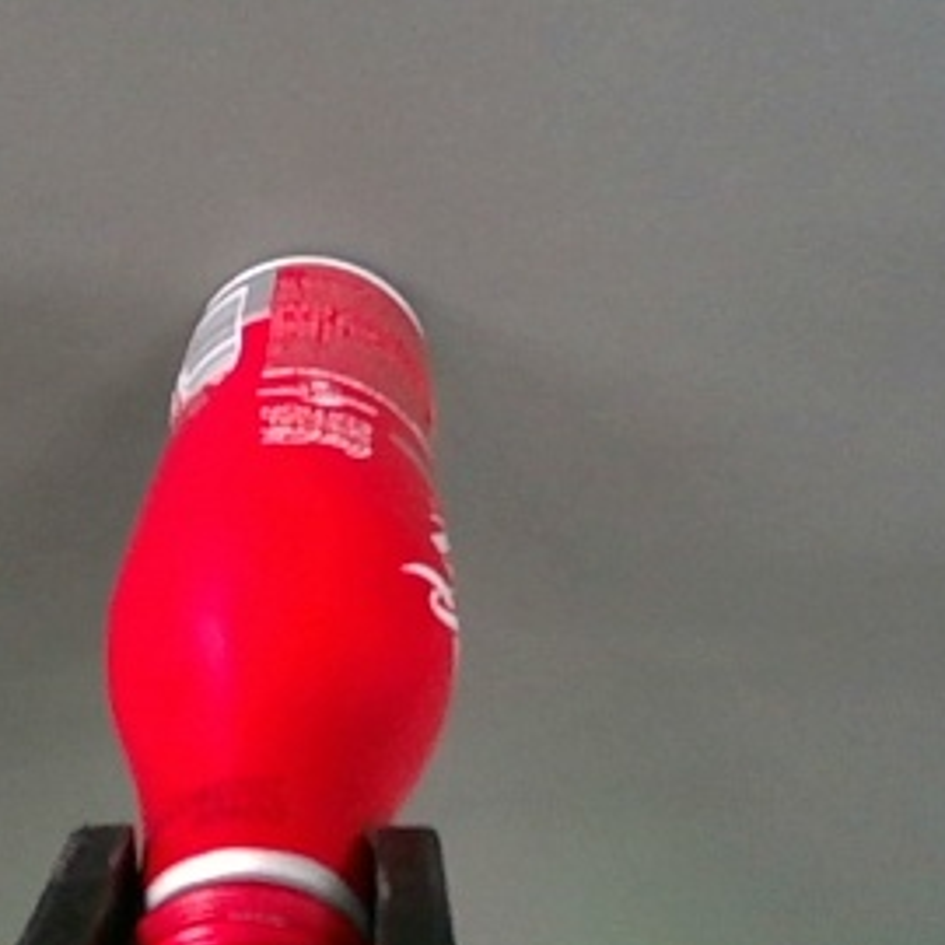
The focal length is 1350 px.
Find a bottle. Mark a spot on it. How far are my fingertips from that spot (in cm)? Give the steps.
Where the fingertips would meet: at (235, 903), depth ≈ 15.5 cm
Bottle: at (278, 631), depth ≈ 16.8 cm
Ahead = object depth − fingertip depth = 16.8 − 15.5 = 1.3 cm
Right of the fingertips ≈ 0.4 cm
Down from the fingertips ≈ -2.9 cm
Distance = √(ahead² + right² + down²) = √(1.3² + 0.4² + (-2.9)²) = 3.2 cm
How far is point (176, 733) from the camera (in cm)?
16.2
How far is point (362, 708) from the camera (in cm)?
16.5
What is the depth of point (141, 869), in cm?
15.3
